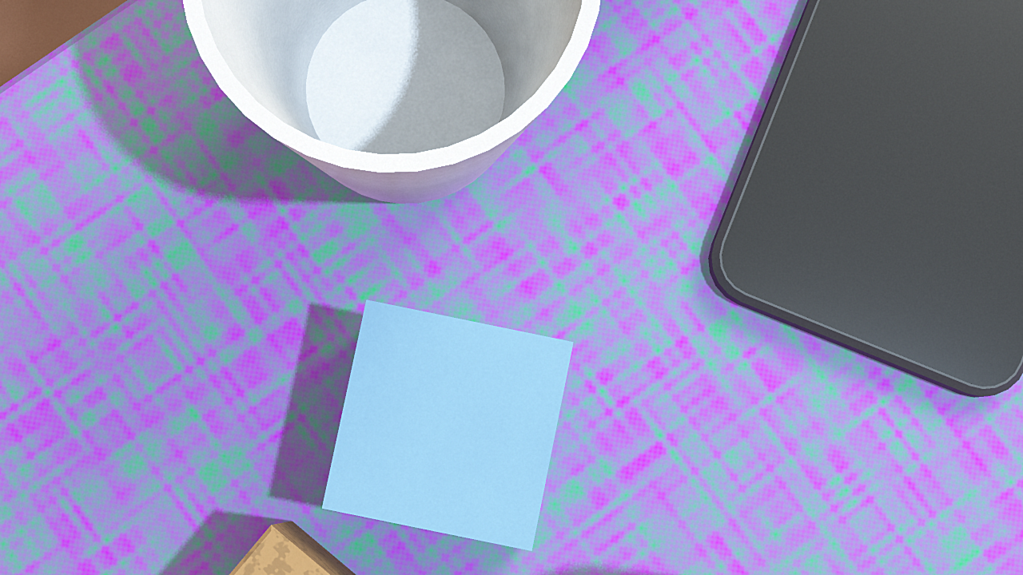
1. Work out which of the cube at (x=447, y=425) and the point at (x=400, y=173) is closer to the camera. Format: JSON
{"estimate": "point at (x=400, y=173)"}
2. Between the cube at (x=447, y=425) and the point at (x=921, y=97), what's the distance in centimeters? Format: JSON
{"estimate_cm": 13.1}
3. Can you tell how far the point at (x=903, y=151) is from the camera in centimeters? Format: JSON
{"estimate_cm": 39.4}
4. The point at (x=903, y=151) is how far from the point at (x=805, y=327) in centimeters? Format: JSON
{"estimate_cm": 4.4}
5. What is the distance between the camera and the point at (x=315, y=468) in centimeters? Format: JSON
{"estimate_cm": 39.0}
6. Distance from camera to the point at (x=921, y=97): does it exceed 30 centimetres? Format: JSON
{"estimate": true}
